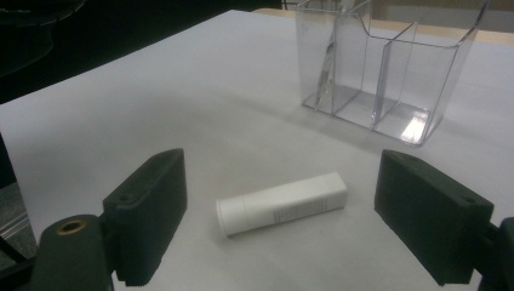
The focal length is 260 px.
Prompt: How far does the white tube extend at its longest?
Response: 8.7 cm or so.

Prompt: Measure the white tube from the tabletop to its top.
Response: Its top is 2.5 cm up.

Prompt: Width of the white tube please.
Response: About 2.4 cm across.

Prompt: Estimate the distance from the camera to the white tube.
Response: Looks like 17.7 cm.

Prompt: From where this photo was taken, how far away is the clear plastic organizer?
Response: The camera is 20.1 cm from the clear plastic organizer.

